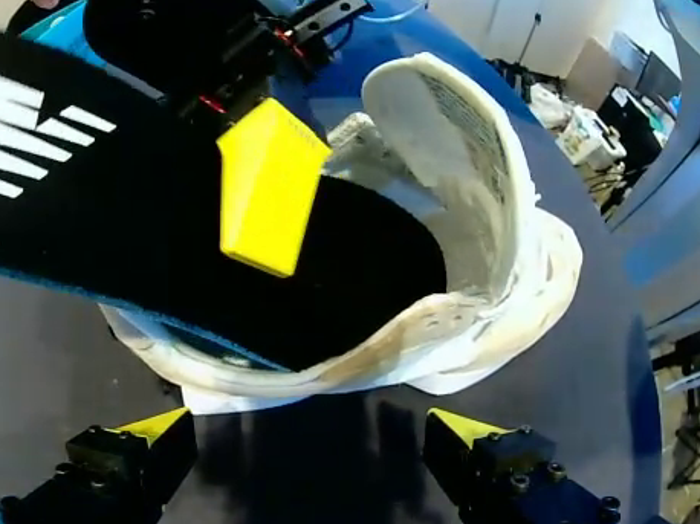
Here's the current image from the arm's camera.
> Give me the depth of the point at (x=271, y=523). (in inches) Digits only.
5.5
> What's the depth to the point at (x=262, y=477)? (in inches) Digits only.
6.0
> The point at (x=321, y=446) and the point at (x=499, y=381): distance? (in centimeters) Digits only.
12.8
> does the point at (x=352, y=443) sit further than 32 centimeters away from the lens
no
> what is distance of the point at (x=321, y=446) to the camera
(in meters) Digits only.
0.167
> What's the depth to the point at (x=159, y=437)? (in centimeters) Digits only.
6.9
